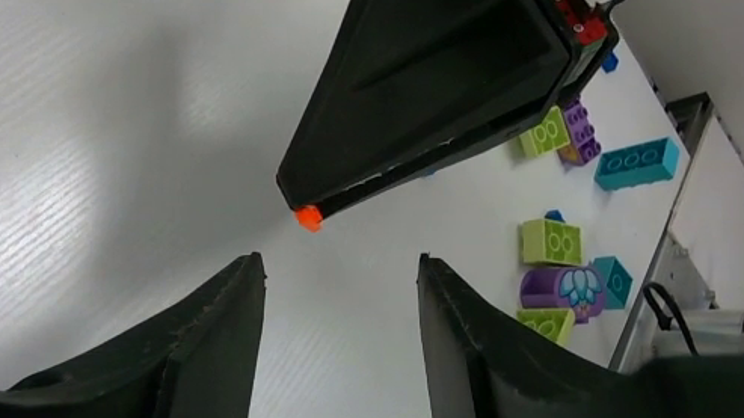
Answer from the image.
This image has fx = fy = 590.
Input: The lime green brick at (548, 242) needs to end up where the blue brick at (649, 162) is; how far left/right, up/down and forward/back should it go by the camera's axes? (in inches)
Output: 4 right, 2 up, 2 forward
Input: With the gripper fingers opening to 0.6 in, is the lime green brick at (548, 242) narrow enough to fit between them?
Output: Nope.
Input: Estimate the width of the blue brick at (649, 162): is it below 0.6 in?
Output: Nope.
